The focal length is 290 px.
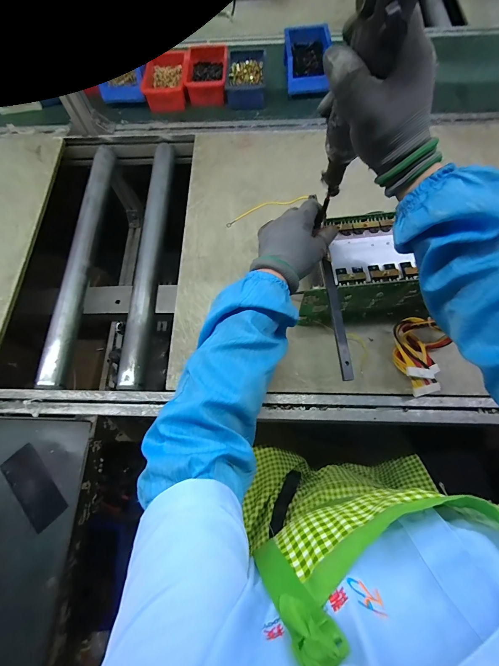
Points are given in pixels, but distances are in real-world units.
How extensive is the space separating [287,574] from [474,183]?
33.4cm

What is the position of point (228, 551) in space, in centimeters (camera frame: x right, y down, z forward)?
(-1.5, 15.0, 20.3)

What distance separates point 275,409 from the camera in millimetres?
476

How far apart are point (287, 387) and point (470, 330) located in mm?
272

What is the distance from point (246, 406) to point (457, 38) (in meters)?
1.107

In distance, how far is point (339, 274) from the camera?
0.416 metres

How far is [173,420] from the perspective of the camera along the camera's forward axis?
0.279 m

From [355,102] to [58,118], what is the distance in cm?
88.0

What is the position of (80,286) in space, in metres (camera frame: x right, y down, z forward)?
(-0.340, -0.094, 0.593)

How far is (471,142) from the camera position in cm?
63.1

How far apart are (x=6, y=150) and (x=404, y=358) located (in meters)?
0.966

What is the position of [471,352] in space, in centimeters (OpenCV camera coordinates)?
(20.6, 1.8, 27.5)

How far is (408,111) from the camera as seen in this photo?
9.47 inches

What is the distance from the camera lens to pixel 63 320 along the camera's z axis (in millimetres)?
561

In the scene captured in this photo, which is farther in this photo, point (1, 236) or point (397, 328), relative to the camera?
point (1, 236)

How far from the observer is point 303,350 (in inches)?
19.87

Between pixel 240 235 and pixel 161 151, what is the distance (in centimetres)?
31.4

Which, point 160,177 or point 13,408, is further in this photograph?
point 160,177

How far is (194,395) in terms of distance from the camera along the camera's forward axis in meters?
0.287

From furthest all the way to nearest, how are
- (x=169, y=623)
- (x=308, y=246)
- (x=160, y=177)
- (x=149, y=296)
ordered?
(x=160, y=177) → (x=149, y=296) → (x=308, y=246) → (x=169, y=623)

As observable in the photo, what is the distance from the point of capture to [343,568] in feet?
0.629

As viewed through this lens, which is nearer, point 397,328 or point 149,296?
point 397,328

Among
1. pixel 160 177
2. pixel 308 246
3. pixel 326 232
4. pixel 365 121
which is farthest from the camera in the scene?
pixel 160 177
